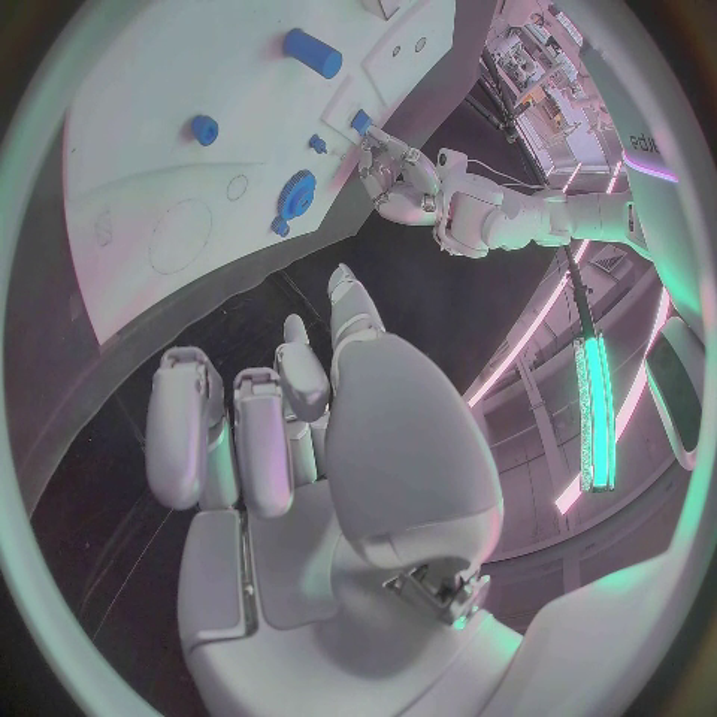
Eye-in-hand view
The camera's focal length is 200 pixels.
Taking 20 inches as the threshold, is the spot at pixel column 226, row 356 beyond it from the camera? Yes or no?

Yes.

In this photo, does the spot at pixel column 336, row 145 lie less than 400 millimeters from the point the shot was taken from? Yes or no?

Yes.

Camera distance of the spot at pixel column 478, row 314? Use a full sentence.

The camera sees the spot at pixel column 478, row 314 at a depth of 109.6 centimeters.

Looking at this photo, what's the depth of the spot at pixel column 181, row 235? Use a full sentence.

The spot at pixel column 181, row 235 is at a depth of 11.9 centimeters.

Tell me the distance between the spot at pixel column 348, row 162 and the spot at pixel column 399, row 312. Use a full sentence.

Measured point to point, the spot at pixel column 348, row 162 and the spot at pixel column 399, row 312 are 86.8 centimeters apart.

